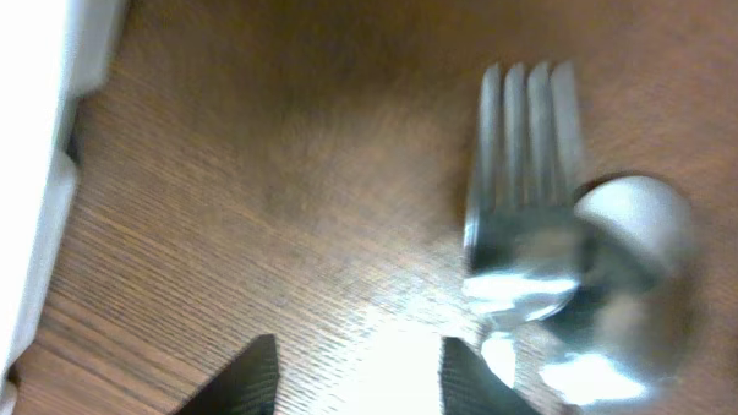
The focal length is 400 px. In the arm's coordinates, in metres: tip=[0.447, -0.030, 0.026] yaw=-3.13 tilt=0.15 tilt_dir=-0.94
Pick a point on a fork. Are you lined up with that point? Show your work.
Fork: at (523, 227)
Where the gripper would land: (363, 290)
Offset right in the image ~ 0.043 m
Offset up in the image ~ 0.025 m
Image right, in the arm's axes = (cos(yaw), sin(yaw)) = (cos(-3.13), sin(-3.13)) = (-1.000, -0.012)
Image up, in the arm's axes = (-sin(yaw), cos(yaw)) = (0.012, -1.000)
Move = offset right * image right + offset up * image up = 0.043 * (-1.000, -0.012) + 0.025 * (0.012, -1.000) = (-0.043, -0.026) m
New position = tip + move = (0.447, -0.030) + (-0.043, -0.026) = (0.404, -0.056) m
Distance to move = sqrt((-0.043)**2 + (-0.026)**2) = 0.050 m
Lined up (within 0.02 m)? 0.050 >= 0.02, so no
